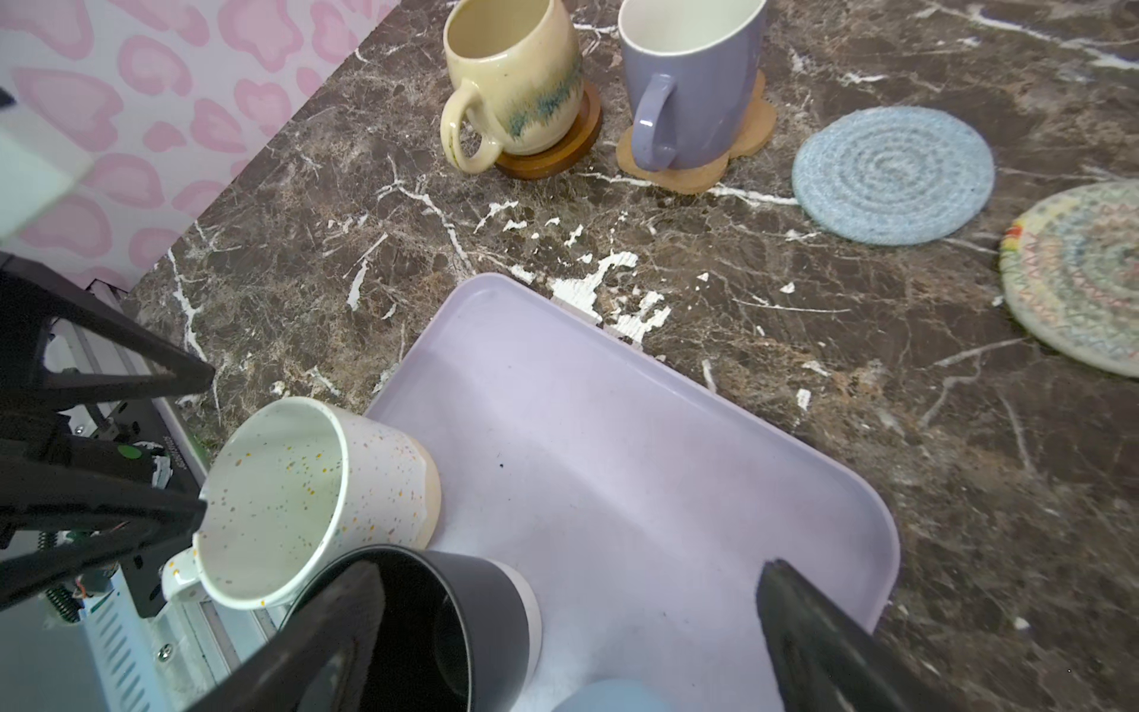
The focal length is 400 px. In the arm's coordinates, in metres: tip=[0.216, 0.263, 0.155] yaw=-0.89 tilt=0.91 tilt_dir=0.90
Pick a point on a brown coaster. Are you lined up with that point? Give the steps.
Brown coaster: at (690, 181)
Spot straight below the gripper: (634, 558)
Error right in the picture ≈ 0.062 m
Error up in the picture ≈ 0.237 m
Picture right, in the arm's axes = (cos(yaw), sin(yaw)) = (cos(-0.89), sin(-0.89)) = (0.629, -0.777)
Picture up, in the arm's axes = (-sin(yaw), cos(yaw)) = (0.777, 0.629)
Move = error right × picture right + error up × picture up = 0.062 × (0.629, -0.777) + 0.237 × (0.777, 0.629) = (0.223, 0.101) m
Goal = tip + move = (0.216, 0.263) + (0.223, 0.101) = (0.439, 0.364) m
Length of the move = √(0.223² + 0.101²) = 0.245 m
Lined up (within 0.02 m)? 0.245 ≥ 0.02, so no
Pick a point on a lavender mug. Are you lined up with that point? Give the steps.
Lavender mug: at (718, 50)
Spot straight below the gripper: (634, 558)
Error right in the picture ≈ 0.077 m
Error up in the picture ≈ 0.243 m
Picture right, in the arm's axes = (cos(yaw), sin(yaw)) = (cos(-0.89), sin(-0.89)) = (0.629, -0.777)
Picture up, in the arm's axes = (-sin(yaw), cos(yaw)) = (0.777, 0.629)
Move = error right × picture right + error up × picture up = 0.077 × (0.629, -0.777) + 0.243 × (0.777, 0.629) = (0.237, 0.093) m
Goal = tip + move = (0.216, 0.263) + (0.237, 0.093) = (0.453, 0.356) m
Length of the move = √(0.237² + 0.093²) = 0.255 m
Lined up (within 0.02 m)? 0.255 ≥ 0.02, so no
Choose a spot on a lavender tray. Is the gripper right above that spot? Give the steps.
Lavender tray: at (623, 485)
Spot straight below the gripper: (634, 558)
Error right in the picture ≈ -0.004 m
Error up in the picture ≈ 0.037 m
Picture right, in the arm's axes = (cos(yaw), sin(yaw)) = (cos(-0.89), sin(-0.89)) = (0.629, -0.777)
Picture up, in the arm's axes = (-sin(yaw), cos(yaw)) = (0.777, 0.629)
Move = error right × picture right + error up × picture up = -0.004 × (0.629, -0.777) + 0.037 × (0.777, 0.629) = (0.026, 0.026) m
Goal = tip + move = (0.216, 0.263) + (0.026, 0.026) = (0.242, 0.289) m
Length of the move = √(0.026² + 0.026²) = 0.037 m
Lined up (within 0.02 m)? 0.037 ≥ 0.02, so no
